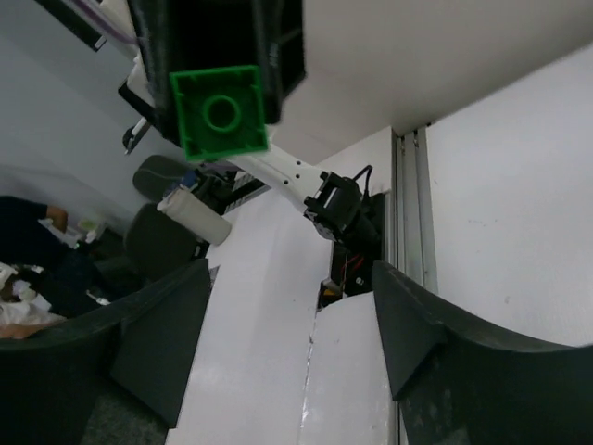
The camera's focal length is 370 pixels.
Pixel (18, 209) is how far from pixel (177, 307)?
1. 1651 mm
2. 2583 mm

2. 2583 mm

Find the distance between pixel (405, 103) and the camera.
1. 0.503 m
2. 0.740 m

2. 0.740 m

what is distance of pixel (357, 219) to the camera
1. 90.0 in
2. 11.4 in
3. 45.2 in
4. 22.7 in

4. 22.7 in

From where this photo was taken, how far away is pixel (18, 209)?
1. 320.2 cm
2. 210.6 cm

2. 210.6 cm

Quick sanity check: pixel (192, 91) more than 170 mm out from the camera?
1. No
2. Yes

1. No

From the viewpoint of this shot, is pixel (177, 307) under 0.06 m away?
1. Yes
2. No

2. No

